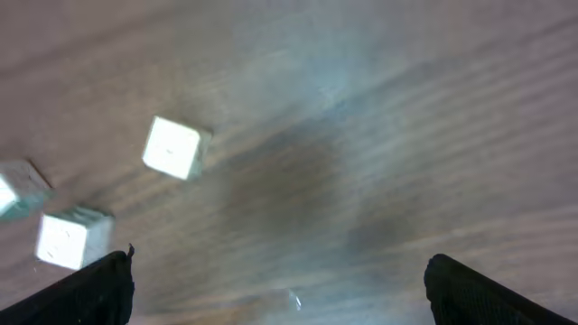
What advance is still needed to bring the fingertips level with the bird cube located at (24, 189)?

10.4 centimetres.

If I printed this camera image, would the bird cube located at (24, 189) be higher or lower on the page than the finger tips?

Higher.

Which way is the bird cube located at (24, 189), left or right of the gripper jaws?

Left.

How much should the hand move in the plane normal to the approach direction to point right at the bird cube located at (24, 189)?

18.5 centimetres to the left, then 3.2 centimetres down.

